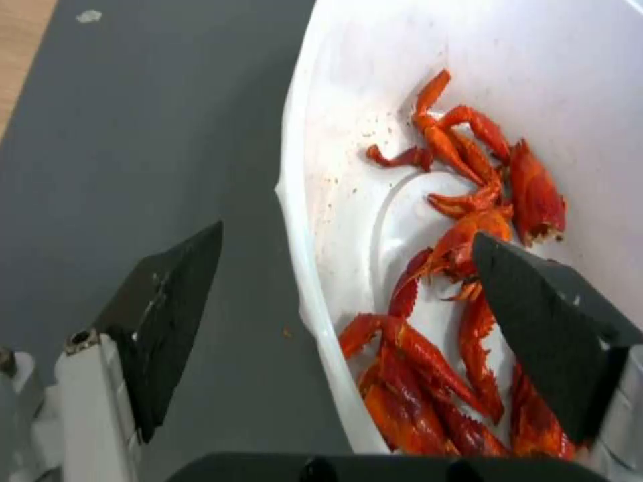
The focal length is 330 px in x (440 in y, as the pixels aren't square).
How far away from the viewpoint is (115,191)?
0.188 metres

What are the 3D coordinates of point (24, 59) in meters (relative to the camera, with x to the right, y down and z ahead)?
(-0.184, -0.086, 0.202)

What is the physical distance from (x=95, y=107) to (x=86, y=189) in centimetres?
4.3

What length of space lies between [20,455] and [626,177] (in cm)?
27.6

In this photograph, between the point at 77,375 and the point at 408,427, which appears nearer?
the point at 77,375

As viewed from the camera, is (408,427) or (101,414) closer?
(101,414)

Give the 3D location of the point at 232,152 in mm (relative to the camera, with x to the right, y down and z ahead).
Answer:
(-56, -44, 210)

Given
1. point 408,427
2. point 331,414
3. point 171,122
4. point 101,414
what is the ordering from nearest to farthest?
point 101,414 < point 408,427 < point 331,414 < point 171,122

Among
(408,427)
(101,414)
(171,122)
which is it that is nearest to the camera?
(101,414)

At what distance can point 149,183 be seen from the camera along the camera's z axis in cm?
19.3

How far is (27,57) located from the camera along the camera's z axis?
7.99 inches

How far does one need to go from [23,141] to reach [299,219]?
7.29 inches

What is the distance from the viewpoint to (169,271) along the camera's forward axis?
9.2 centimetres

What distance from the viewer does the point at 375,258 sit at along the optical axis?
7.86 inches

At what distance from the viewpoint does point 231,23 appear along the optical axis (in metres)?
0.242

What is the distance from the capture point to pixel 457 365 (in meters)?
0.184

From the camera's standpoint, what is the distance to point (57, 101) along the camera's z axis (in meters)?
0.197

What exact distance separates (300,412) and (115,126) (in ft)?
0.555

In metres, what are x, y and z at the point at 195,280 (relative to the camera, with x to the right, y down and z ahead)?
(-0.041, 0.009, 0.106)

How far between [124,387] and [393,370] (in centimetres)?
11.7

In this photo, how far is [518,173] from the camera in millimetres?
211

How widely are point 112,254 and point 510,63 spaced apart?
24.2 centimetres

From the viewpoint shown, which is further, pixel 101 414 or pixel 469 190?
pixel 469 190
